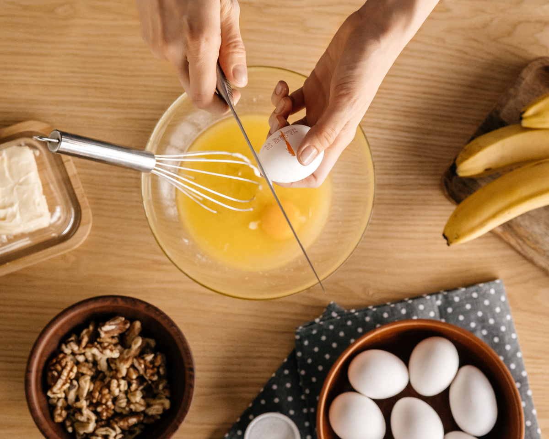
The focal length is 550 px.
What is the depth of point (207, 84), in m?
0.389
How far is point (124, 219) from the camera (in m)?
0.485
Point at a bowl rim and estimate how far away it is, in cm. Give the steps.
Position in the image: (230, 115)
Edges: (141, 181), (371, 214)
Size in pixels = √((371 − 141)² + (214 − 181)²) = 232 px
Actual size ≈ 19.8 cm
Depth = focal length × actual size / size in pixels = 550 × 19.8 / 232 = 46.9 cm
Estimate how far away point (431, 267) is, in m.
0.499
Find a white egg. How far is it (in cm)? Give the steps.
Position in the image: (472, 401)
Edges: (465, 366), (480, 435)
Size in pixels = √((480 − 465)² + (435 − 366)²) = 71 px
Actual size ≈ 5.7 cm
Depth = focal length × actual size / size in pixels = 550 × 5.7 / 71 = 44.2 cm
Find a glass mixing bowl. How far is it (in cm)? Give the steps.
Position in the image: (294, 269)
Edges: (146, 149), (360, 238)
Size in pixels = √((360 − 146)² + (238 − 149)²) = 232 px
Actual size ≈ 20.4 cm
Depth = focal length × actual size / size in pixels = 550 × 20.4 / 232 = 48.4 cm
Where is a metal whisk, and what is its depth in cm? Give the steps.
Position in the image: (154, 164)
Edges: (34, 136), (258, 184)
Size in pixels = √((258 − 34)² + (184 − 136)²) = 229 px
Actual size ≈ 17.0 cm
Depth = focal length × actual size / size in pixels = 550 × 17.0 / 229 = 40.8 cm
